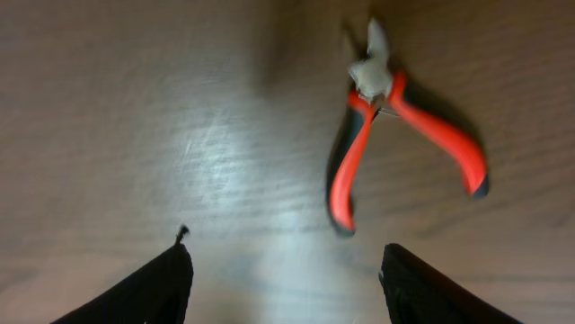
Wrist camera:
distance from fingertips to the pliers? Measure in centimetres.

about 8.4 cm

